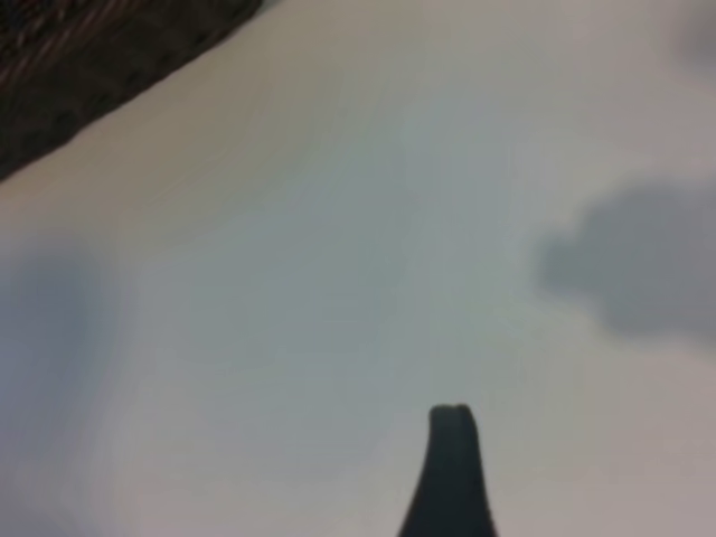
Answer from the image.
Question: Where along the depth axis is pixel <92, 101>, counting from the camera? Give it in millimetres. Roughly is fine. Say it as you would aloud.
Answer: Three hundred seventy-two millimetres.

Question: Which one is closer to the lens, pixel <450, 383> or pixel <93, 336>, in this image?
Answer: Pixel <450, 383>.

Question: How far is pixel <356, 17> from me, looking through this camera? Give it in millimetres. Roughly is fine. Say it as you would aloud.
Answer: Three hundred sixty-five millimetres.

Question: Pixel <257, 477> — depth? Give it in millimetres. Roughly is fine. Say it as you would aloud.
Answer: Two hundred ninety-five millimetres.

